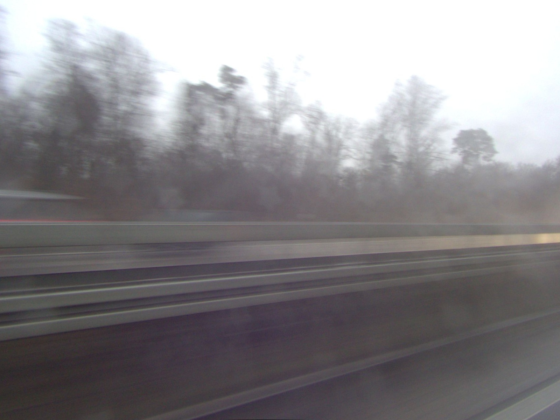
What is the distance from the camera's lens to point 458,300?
211 inches

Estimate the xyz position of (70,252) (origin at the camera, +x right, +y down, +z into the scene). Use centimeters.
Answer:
(-175, 34, 281)

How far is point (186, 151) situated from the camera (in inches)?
1476

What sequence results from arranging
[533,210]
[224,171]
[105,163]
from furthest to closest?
1. [224,171]
2. [105,163]
3. [533,210]

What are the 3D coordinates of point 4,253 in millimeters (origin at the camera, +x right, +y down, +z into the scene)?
(-2101, 322, 2541)

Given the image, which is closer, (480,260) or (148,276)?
(148,276)

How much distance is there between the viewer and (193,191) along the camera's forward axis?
117 ft

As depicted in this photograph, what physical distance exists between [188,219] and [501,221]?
5974 mm

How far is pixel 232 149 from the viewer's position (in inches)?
1321

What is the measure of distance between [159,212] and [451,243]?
4714mm

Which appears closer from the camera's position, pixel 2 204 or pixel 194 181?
pixel 2 204

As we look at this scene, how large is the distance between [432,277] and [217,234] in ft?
11.1

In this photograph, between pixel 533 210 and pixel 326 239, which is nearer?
pixel 326 239

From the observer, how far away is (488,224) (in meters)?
6.38

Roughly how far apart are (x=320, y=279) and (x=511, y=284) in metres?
4.91

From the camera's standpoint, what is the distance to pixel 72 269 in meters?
3.29

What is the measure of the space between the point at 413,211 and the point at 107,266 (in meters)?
50.1

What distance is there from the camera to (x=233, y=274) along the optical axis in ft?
12.4

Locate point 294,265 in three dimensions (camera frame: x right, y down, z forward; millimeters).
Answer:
(187, 715, 4631)

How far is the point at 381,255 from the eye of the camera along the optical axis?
5679 mm

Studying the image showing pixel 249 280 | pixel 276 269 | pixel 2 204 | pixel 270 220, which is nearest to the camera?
pixel 249 280

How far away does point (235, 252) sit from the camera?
3813mm

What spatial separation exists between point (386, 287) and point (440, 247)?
6.31 ft
